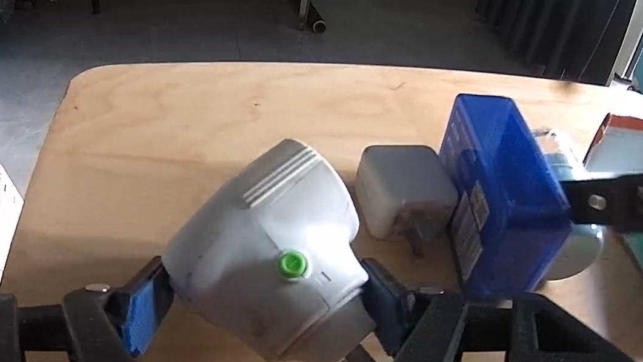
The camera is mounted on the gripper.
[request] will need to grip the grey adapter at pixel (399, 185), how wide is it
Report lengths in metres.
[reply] 0.048 metres wide.
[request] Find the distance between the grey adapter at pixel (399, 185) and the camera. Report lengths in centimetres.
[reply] Maybe 19.2 centimetres.
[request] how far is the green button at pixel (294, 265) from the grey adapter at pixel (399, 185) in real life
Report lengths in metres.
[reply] About 0.090 metres, straight-line.
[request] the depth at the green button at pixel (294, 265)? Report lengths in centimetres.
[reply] Its depth is about 11.9 centimetres.
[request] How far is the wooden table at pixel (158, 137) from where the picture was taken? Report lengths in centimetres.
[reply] The depth is 25.6 centimetres.
